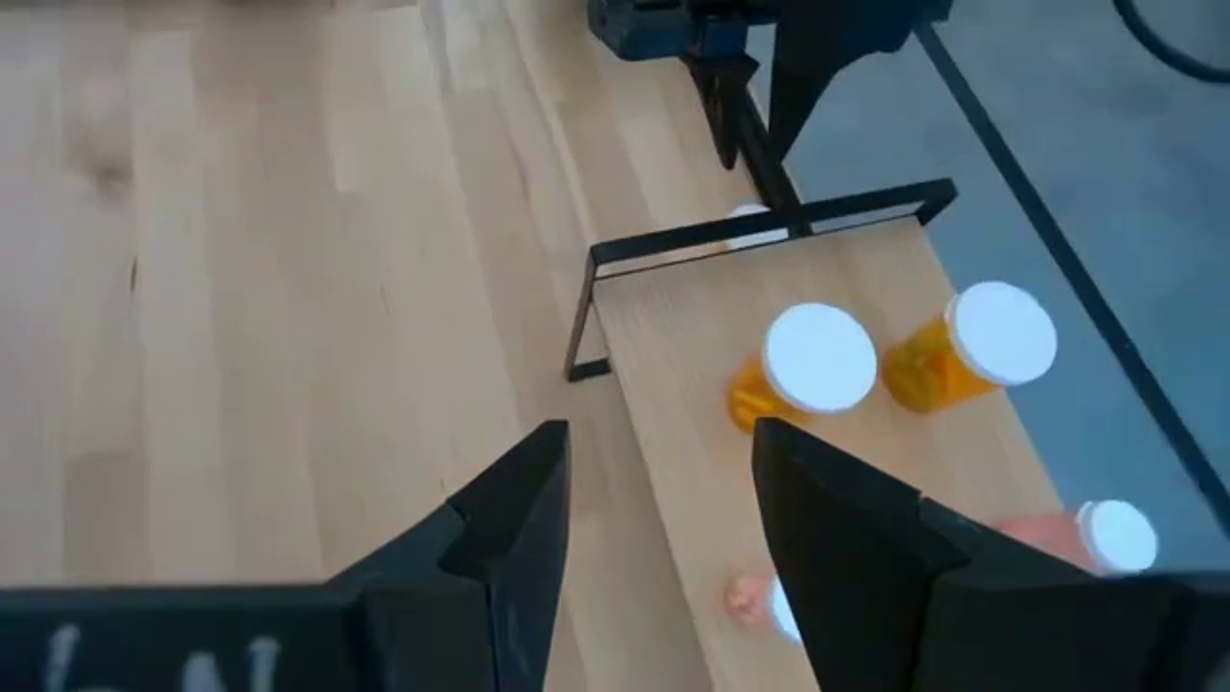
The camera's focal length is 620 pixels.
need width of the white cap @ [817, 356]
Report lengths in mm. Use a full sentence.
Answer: The white cap @ [817, 356] is approximately 46mm in width.
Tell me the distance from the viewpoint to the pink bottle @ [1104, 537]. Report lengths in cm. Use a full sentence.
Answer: The pink bottle @ [1104, 537] lies at roughly 24.0cm from the camera.
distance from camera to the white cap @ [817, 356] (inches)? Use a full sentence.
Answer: The distance from the camera to the white cap @ [817, 356] is 9.7in.
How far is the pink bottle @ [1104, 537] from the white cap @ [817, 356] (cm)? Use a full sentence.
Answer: A string stretched from the pink bottle @ [1104, 537] to the white cap @ [817, 356] would measure 13.3cm.
